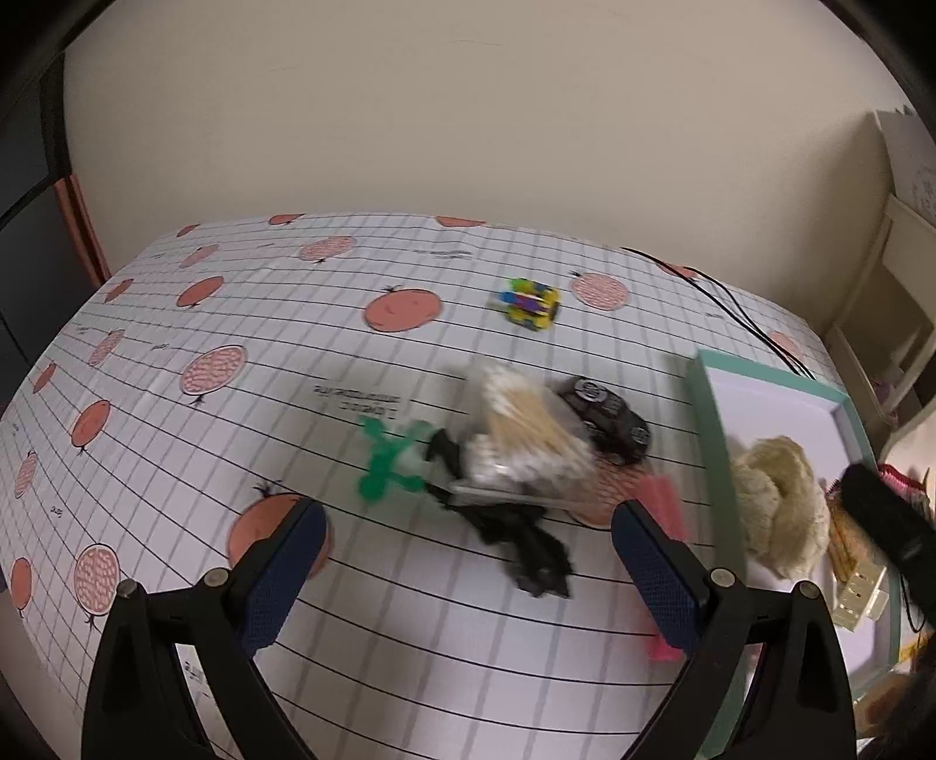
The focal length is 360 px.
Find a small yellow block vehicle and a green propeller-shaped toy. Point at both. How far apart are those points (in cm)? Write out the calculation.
Small yellow block vehicle: pixel (530, 301), depth ≈ 27.0 cm
Green propeller-shaped toy: pixel (386, 462), depth ≈ 20.3 cm
Difference in the image plane ≈ 14.8 cm
Depth difference = 27.0 - 20.3 = 6.7 cm
Total distance = √(difference in the image plane² + depth difference²) = √(14.8² + 6.7²) = 16.2 cm
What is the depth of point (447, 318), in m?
0.300
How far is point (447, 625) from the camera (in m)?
0.154
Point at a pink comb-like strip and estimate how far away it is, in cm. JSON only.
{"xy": [661, 509], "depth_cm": 16.9}
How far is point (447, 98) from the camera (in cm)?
34.4
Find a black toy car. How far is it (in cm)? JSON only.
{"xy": [609, 418], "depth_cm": 20.4}
